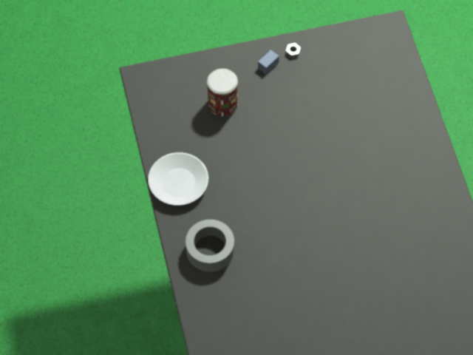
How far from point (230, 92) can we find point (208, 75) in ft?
0.546

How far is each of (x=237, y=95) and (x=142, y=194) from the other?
90.3cm

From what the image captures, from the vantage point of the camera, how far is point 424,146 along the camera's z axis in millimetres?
3531

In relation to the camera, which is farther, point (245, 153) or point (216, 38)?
point (216, 38)

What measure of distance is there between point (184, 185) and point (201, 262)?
0.770 ft

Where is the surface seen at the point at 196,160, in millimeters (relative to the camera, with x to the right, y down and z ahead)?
(-98, -40, 3489)

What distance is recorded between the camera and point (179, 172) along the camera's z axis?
3.494 m

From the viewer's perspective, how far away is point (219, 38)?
183.11 inches

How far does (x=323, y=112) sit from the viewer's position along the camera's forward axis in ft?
11.750

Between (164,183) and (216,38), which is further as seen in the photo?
(216,38)

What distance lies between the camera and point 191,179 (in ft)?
11.433

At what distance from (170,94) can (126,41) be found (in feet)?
3.548

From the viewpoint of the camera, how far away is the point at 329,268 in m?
3.370

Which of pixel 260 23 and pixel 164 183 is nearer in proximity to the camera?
pixel 164 183

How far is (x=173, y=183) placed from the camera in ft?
11.417

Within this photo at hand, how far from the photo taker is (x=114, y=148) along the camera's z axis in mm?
4452

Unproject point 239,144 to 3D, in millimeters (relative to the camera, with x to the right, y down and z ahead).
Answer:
(6, -81, 3537)
